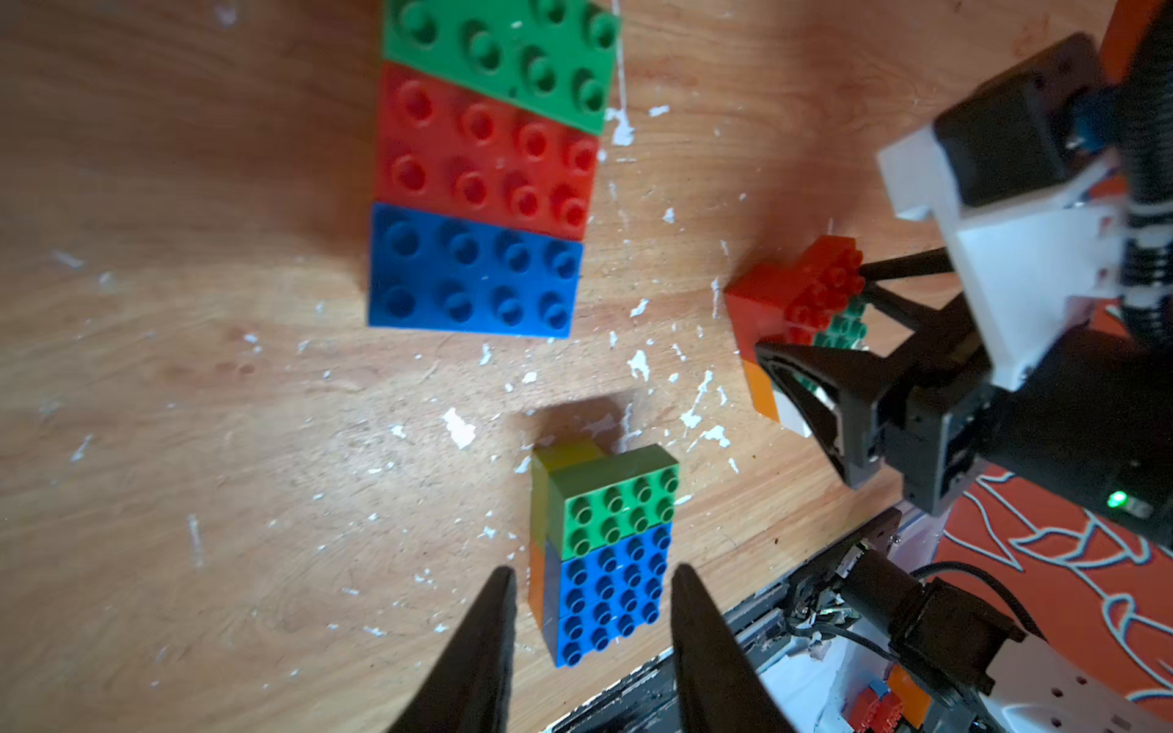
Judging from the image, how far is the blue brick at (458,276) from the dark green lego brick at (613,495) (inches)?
The distance is about 4.4in.
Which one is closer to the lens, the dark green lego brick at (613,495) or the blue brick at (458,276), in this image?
The blue brick is closest.
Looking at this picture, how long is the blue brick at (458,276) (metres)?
around 0.061m
